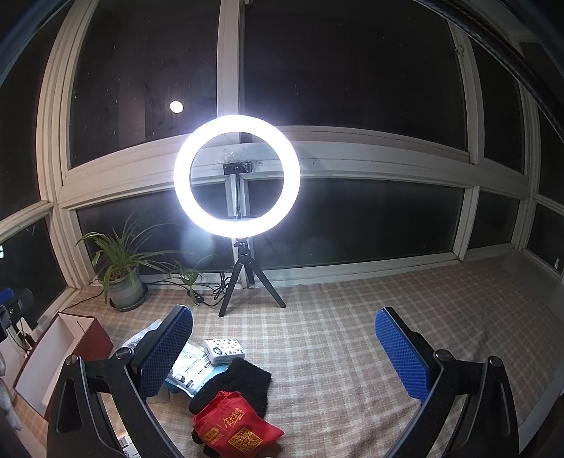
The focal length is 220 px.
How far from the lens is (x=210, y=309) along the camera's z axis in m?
0.558

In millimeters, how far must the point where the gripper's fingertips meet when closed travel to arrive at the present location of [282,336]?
383

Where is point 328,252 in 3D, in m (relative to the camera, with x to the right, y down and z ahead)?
(0.147, 0.028, 0.696)

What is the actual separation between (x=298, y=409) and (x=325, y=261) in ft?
1.587

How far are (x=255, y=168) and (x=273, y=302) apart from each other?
14.16 inches

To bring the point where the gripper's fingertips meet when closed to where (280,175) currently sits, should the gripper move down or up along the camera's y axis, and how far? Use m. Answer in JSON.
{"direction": "up", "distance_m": 0.210}

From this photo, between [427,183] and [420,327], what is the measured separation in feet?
1.524

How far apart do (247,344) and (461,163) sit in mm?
904

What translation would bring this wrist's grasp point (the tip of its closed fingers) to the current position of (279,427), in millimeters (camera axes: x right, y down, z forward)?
(-8, 269, 136)

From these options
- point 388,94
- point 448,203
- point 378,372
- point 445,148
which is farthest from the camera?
point 448,203

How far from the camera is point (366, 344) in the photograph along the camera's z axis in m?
0.425

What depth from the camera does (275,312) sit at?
550 mm

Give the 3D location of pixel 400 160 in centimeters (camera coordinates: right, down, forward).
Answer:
(34.7, -24.6, 53.9)

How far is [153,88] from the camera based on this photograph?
0.408 metres

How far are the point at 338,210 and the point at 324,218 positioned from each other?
0.053m

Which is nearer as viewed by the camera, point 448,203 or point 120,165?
point 120,165

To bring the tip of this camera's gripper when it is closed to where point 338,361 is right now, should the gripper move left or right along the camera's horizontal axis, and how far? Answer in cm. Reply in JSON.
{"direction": "right", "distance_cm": 11.3}

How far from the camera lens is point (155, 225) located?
0.573 meters

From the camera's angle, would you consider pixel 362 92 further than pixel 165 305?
No

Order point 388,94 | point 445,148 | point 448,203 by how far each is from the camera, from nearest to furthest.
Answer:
point 388,94 → point 445,148 → point 448,203

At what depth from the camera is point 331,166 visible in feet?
1.740

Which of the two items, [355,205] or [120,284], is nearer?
[120,284]

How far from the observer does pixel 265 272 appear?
697mm

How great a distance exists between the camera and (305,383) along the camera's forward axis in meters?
0.351

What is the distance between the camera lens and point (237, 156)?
0.492 metres

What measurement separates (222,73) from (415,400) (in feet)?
2.764

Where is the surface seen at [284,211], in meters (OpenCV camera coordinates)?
(0.002, -0.067, 0.445)
